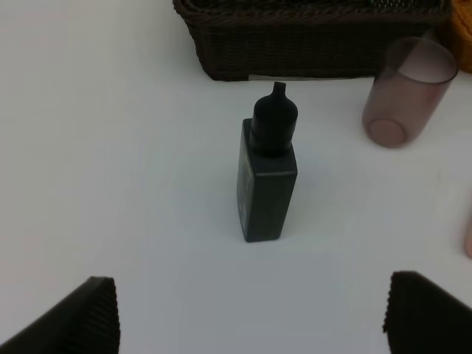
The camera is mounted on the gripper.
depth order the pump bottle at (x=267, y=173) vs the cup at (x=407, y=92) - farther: cup
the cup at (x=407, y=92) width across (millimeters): 64
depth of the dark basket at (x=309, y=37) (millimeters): 486
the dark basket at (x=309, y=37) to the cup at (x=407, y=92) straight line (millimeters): 125
